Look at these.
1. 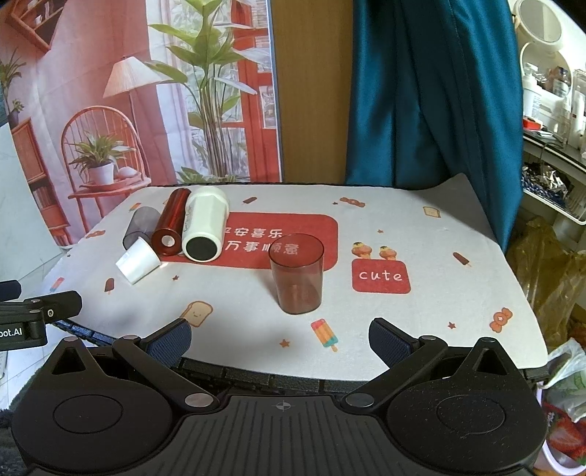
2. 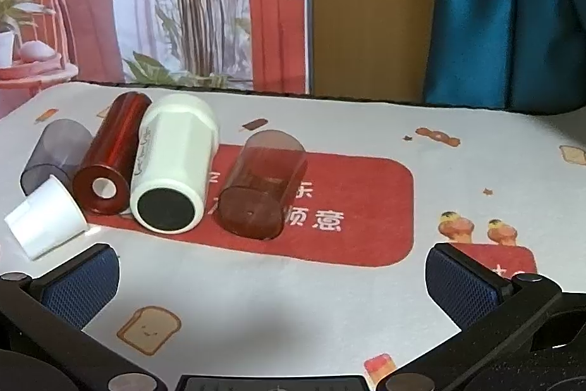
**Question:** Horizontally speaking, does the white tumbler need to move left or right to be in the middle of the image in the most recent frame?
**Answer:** right

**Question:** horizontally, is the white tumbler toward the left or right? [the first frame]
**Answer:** left

